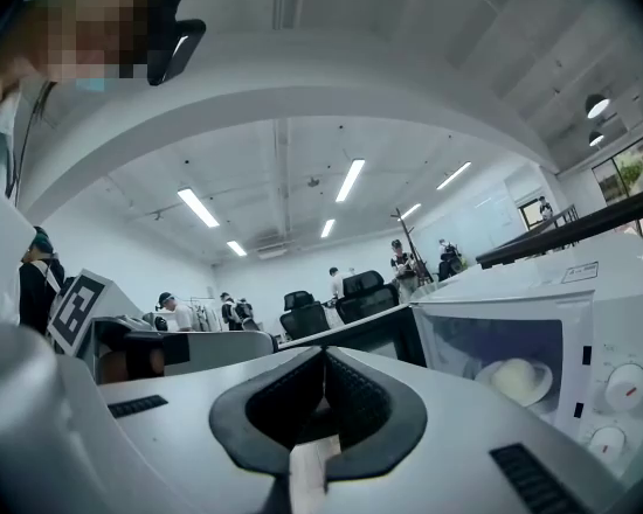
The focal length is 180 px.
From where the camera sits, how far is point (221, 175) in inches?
105.65

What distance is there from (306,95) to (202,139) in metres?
2.028

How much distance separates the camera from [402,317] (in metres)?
0.371

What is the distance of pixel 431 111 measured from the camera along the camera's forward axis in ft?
3.517

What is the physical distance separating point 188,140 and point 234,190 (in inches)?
51.91

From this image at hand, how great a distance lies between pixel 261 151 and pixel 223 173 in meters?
0.772

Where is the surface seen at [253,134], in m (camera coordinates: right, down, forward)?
(-0.996, -1.763, 2.182)

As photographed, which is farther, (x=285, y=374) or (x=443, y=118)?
(x=443, y=118)

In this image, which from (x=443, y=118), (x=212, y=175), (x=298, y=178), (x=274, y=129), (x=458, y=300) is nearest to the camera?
(x=458, y=300)

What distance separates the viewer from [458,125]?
121.8 centimetres

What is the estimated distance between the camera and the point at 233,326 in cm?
306.0

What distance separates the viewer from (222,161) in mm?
2435

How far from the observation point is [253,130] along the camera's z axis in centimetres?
211.0

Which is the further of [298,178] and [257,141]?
[298,178]

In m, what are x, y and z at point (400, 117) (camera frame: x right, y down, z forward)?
(0.619, -1.120, 1.121)

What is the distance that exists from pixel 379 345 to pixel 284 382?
13.88 inches

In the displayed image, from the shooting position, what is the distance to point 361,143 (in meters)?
2.947

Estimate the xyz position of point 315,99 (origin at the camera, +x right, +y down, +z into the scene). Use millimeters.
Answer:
(-48, -983, 894)

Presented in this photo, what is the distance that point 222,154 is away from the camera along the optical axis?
2321mm

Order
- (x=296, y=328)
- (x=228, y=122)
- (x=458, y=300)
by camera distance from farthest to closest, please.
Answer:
(x=296, y=328) → (x=228, y=122) → (x=458, y=300)

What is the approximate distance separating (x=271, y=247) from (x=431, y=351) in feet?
17.297

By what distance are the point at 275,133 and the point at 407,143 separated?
2.641 metres

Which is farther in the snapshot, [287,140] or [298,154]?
[298,154]
